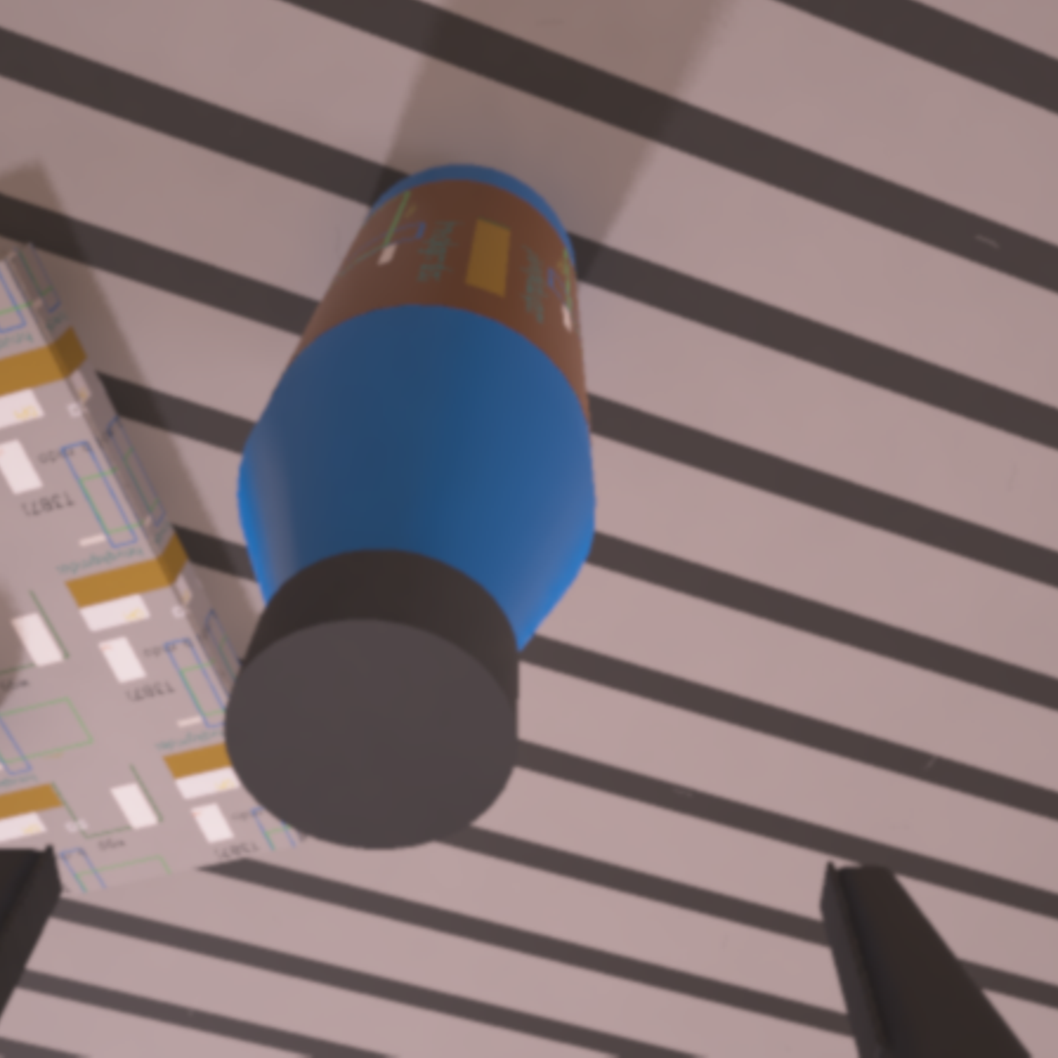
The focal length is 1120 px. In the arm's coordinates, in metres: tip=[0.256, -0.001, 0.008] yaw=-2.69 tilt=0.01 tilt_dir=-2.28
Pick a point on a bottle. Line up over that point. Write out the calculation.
Bottle: at (414, 516)
Where the gripper would land: (460, 674)
Error right in the picture ≈ -0.004 m
Error up in the picture ≈ 0.034 m
Picture right, in the arm's axes = (cos(yaw), sin(yaw)) = (cos(-2.69), sin(-2.69)) = (-0.900, -0.436)
Picture up, in the arm's axes = (-sin(yaw), cos(yaw)) = (0.436, -0.900)
Move = error right × picture right + error up × picture up = -0.004 × (-0.900, -0.436) + 0.034 × (0.436, -0.900) = (0.018, -0.029) m
New position = tip + move = (0.256, -0.001) + (0.018, -0.029) = (0.274, -0.030) m
Length of the move = √(0.018² + (-0.029)²) = 0.034 m
Lined up before moving (within 0.02 m)? 0.034 ≥ 0.02, so no
